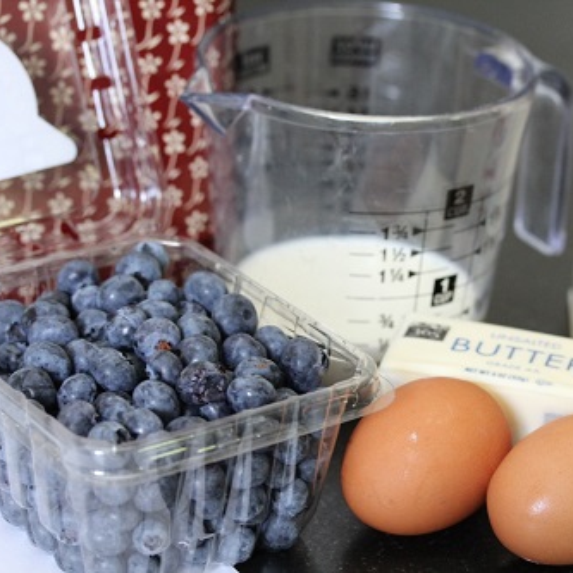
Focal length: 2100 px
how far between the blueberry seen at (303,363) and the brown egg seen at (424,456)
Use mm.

46 mm

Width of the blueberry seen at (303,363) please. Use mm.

13 mm

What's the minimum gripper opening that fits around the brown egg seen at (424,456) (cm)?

4.2 cm

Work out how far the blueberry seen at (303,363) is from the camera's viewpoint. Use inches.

25.1 in

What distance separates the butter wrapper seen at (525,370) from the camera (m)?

0.689 m

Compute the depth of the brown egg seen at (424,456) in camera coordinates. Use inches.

25.2 in

